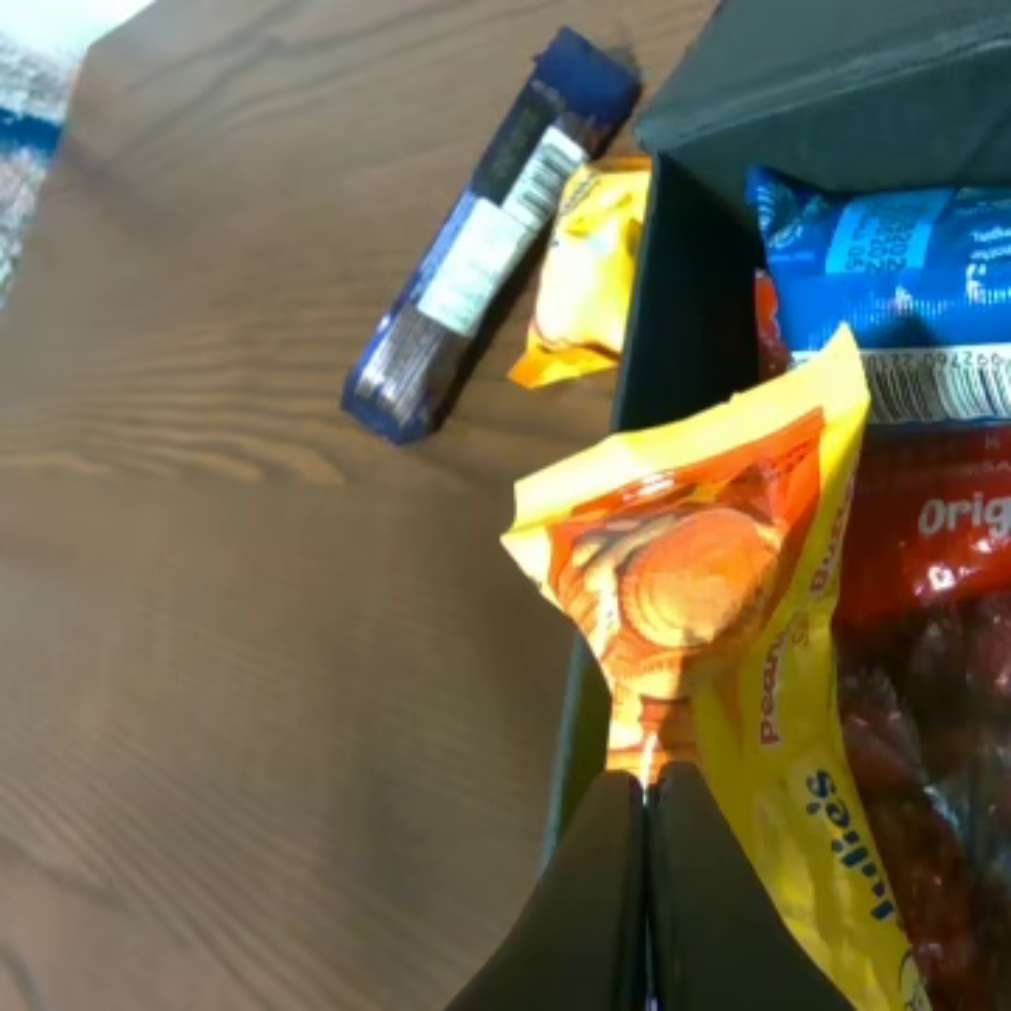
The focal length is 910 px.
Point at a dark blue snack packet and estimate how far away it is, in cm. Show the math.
Location: (579, 94)
Opposite edges: (449, 216), (521, 260)
Span in pixels = sqrt((521 - 449)**2 + (260 - 216)**2) = 84 px
Physical span ~ 2.6 cm
Distance = focal length * physical span / span in pixels = 910 * 2.6 / 84 = 28.2 cm
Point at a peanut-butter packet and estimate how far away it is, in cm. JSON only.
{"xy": [681, 529], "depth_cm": 11.6}
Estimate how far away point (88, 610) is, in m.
0.46
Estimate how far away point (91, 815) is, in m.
0.41
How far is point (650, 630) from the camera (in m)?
0.11
